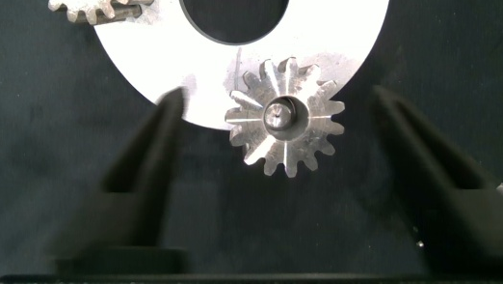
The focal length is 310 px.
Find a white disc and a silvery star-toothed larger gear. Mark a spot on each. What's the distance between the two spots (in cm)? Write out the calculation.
White disc: at (165, 56), depth ≈ 15.2 cm
Silvery star-toothed larger gear: at (280, 119), depth ≈ 11.8 cm
Gap in the image plane ≈ 6.0 cm
Depth gap = 15.2 - 11.8 = 3.4 cm
Straight-line distance = √(gap in the image plane² + depth gap²) = √(6.0² + 3.4²) = 6.9 cm
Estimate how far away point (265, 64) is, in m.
0.114
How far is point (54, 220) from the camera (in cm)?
19.7
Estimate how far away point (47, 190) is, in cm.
18.9
